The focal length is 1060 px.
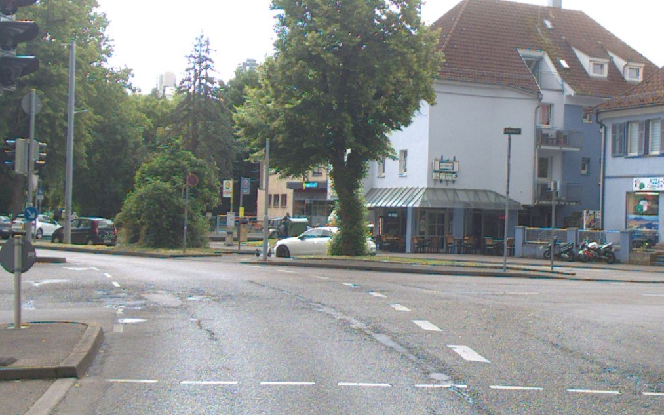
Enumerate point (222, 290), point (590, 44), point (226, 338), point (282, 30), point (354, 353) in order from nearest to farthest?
point (354, 353) → point (226, 338) → point (222, 290) → point (282, 30) → point (590, 44)

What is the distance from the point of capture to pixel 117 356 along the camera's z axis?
11.4m

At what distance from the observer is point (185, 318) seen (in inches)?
620

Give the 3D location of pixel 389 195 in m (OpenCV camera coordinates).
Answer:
(3.21, -0.62, 59.09)

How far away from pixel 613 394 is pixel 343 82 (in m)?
28.5

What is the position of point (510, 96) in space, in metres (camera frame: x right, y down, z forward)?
(9.71, -5.76, 57.04)

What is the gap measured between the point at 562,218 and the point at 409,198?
920cm

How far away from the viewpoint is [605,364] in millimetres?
11531

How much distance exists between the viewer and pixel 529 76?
192 ft

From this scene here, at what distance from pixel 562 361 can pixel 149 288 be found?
39.7 feet

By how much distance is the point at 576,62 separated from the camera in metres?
61.2

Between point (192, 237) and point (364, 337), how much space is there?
104 ft

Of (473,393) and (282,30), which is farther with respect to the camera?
(282,30)

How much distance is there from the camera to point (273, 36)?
3511 cm

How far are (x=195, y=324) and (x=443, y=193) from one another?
4171cm

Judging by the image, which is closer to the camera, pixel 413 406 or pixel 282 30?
pixel 413 406

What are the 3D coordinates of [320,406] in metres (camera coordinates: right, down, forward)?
(-0.09, 1.50, 8.46)

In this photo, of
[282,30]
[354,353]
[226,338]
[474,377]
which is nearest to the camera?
[474,377]

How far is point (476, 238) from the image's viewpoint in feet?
186

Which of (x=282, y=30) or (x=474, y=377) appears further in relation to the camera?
(x=282, y=30)

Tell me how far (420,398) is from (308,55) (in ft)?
90.2

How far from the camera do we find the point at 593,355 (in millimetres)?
12255

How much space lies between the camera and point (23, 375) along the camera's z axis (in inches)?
383
